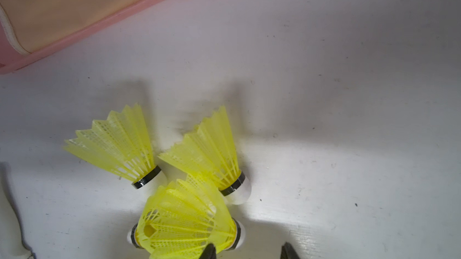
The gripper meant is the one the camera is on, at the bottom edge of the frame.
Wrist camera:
* **the pink tray near x=82, y=33 horizontal offset from tool tip:** 16.0 cm to the left
* **the pink tray near x=82, y=33 range from camera:** 18.0 cm
